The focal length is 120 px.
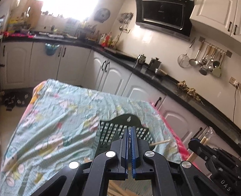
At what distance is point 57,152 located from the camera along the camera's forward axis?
291mm

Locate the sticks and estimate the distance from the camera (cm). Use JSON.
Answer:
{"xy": [203, 140], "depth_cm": 13.9}

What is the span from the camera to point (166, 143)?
503 mm

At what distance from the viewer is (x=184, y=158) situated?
0.46 metres

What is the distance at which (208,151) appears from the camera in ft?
0.40

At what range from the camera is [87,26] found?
165.5 centimetres

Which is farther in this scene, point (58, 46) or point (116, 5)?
point (116, 5)

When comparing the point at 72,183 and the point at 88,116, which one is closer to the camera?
the point at 72,183

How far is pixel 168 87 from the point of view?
2.775 ft

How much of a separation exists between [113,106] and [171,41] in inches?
47.46

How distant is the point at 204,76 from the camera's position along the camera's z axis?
1.03m

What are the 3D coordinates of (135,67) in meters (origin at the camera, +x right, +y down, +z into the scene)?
(0.137, -0.284, 1.068)

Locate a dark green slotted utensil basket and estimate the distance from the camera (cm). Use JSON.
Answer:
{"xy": [109, 132], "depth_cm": 35.9}

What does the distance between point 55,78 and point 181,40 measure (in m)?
1.69

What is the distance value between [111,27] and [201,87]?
1888mm

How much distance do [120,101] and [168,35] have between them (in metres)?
1.19

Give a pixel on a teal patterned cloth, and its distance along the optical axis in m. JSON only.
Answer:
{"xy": [52, 116], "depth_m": 0.413}

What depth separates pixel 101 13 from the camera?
169.2 cm

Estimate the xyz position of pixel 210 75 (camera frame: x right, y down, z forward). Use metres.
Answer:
(0.976, -0.261, 0.977)

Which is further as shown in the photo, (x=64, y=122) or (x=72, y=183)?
(x=64, y=122)
